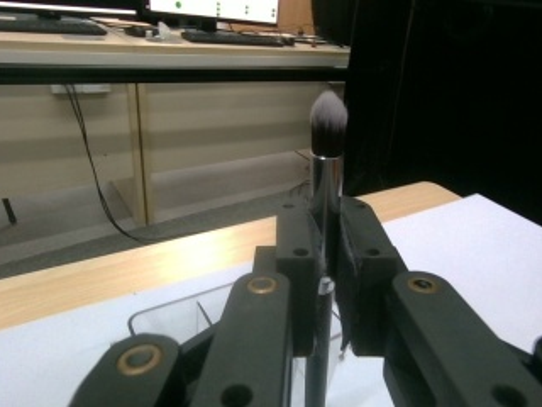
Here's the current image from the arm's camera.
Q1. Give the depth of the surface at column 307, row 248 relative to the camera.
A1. 0.08 m

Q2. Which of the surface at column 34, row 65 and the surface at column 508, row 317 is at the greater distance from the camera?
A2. the surface at column 34, row 65

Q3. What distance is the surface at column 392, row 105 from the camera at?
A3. 1.49 m

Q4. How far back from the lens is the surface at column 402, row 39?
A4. 1.37 m

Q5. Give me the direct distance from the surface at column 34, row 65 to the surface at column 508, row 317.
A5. 1.00 m

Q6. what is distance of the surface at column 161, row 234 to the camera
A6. 1.62 m

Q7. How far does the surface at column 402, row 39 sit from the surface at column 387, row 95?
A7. 0.21 m

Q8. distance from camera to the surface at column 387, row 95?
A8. 1.45 m

